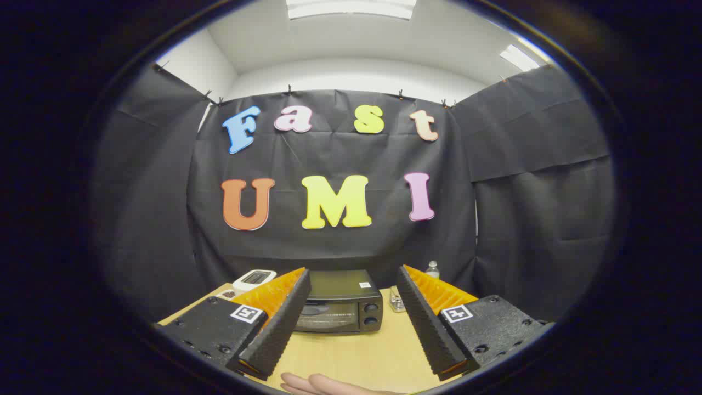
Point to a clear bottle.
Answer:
(432, 269)

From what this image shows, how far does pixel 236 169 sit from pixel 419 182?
1.059 m

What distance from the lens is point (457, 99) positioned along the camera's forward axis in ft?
4.211

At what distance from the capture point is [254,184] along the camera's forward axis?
2.790ft

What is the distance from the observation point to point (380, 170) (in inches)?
39.23

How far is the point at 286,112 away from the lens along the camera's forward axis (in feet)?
3.239

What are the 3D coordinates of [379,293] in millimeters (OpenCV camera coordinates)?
(61, 263, 407)

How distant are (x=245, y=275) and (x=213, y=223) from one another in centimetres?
44.8

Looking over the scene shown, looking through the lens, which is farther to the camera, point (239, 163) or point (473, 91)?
point (473, 91)

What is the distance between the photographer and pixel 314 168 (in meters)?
0.938

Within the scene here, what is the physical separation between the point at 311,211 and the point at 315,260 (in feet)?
0.919

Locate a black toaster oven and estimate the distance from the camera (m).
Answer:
[343,308], 0.379 m

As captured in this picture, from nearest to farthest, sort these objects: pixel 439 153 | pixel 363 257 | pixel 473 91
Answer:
pixel 363 257, pixel 439 153, pixel 473 91

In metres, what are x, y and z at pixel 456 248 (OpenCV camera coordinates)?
(0.608, 0.304, 0.944)

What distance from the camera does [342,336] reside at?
1.296 feet

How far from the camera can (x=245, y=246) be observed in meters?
0.769

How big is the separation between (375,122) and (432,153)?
17.52 inches

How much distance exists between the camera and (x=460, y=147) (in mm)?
1100

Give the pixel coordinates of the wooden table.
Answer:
(356,356)

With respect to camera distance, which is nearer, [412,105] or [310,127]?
[310,127]
